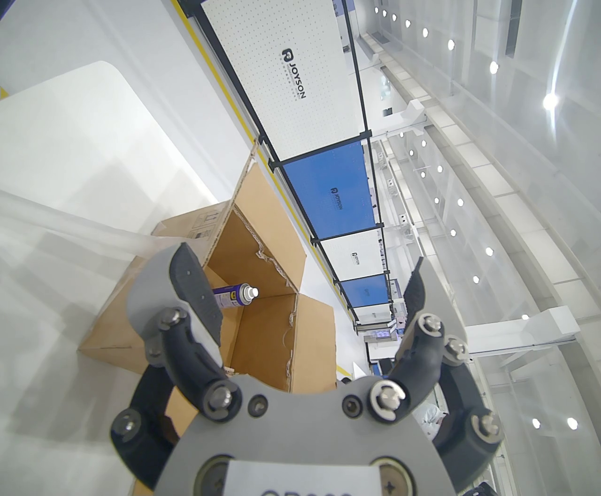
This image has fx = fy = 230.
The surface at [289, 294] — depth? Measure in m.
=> 0.569 m
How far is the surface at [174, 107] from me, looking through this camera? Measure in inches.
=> 52.3 in
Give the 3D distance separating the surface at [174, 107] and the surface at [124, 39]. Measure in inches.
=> 14.8 in
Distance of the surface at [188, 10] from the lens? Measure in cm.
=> 156.9 cm
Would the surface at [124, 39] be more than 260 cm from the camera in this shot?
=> no
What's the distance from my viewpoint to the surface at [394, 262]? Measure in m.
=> 6.097 m
